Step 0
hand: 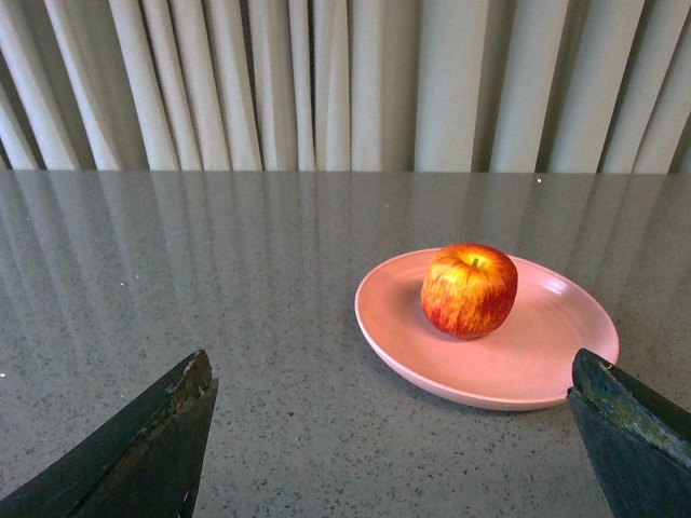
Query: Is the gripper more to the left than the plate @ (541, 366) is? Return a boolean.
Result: True
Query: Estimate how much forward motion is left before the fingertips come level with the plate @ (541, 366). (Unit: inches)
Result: 6
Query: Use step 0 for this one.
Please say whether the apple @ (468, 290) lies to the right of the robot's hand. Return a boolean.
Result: True
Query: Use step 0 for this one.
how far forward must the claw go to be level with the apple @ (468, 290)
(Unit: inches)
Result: 7
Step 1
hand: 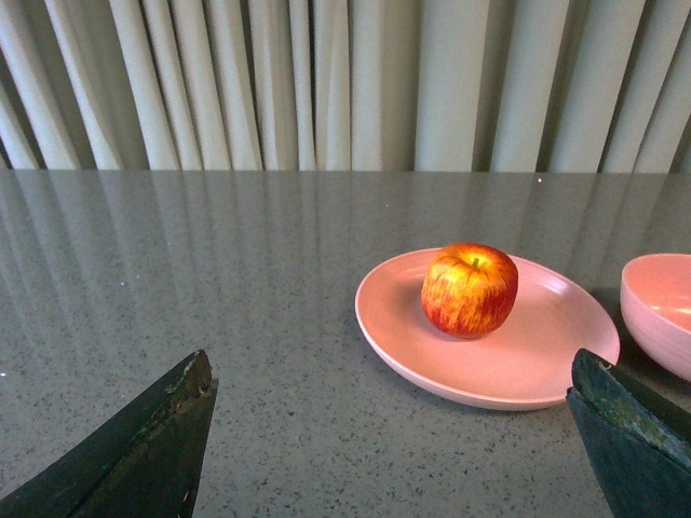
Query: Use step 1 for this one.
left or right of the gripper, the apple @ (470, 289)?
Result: right
